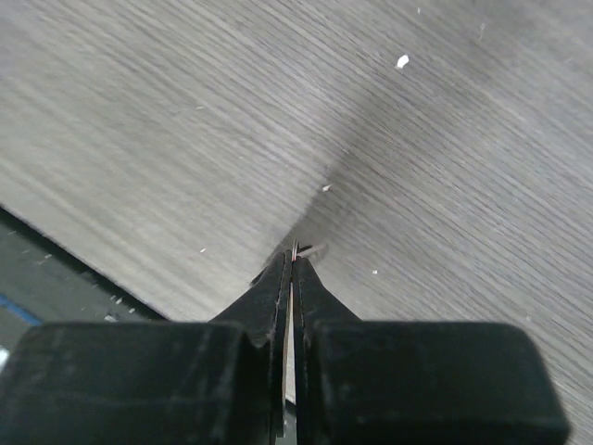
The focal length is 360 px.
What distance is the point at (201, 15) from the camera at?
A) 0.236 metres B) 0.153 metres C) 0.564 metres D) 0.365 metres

B

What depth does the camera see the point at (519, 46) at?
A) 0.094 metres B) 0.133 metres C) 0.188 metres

B

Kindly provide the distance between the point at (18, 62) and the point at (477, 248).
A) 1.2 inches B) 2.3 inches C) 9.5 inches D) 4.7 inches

C

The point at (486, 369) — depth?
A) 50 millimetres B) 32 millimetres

B

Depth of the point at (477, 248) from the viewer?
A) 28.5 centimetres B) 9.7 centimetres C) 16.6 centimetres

C

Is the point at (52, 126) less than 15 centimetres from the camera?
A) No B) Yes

A

